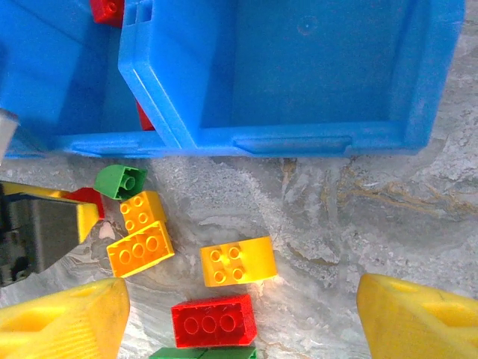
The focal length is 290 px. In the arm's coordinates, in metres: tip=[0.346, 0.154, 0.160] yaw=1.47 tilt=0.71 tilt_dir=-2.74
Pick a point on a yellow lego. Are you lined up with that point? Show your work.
Yellow lego: at (239, 262)
Spot straight below the gripper: (312, 253)
Offset right in the picture: about -0.053 m
Offset up in the picture: about -0.005 m
Picture right, in the arm's axes = (cos(yaw), sin(yaw)) = (cos(1.47), sin(1.47)) = (0.101, 0.995)
Picture up, in the arm's axes = (-sin(yaw), cos(yaw)) = (-0.995, 0.101)
Move = offset right * picture right + offset up * picture up = -0.053 * (0.101, 0.995) + (-0.005) * (-0.995, 0.101) = (0.000, -0.053) m
Goal = tip + move = (0.346, 0.154) + (0.000, -0.053) = (0.346, 0.101) m
Length of the move = sqrt(0.000^2 + (-0.053)^2) = 0.053 m
Lined up (within 0.02 m)? 0.053 >= 0.02, so no
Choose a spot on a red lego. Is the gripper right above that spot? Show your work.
Red lego: at (214, 321)
Spot straight below the gripper: (312, 253)
Offset right in the picture: about -0.074 m
Offset up in the picture: about -0.051 m
Picture right, in the arm's axes = (cos(yaw), sin(yaw)) = (cos(1.47), sin(1.47)) = (0.101, 0.995)
Picture up, in the arm's axes = (-sin(yaw), cos(yaw)) = (-0.995, 0.101)
Move = offset right * picture right + offset up * picture up = -0.074 * (0.101, 0.995) + (-0.051) * (-0.995, 0.101) = (0.043, -0.079) m
Goal = tip + move = (0.346, 0.154) + (0.043, -0.079) = (0.389, 0.075) m
Length of the move = sqrt(0.043^2 + (-0.079)^2) = 0.090 m
Lined up (within 0.02 m)? 0.090 >= 0.02, so no
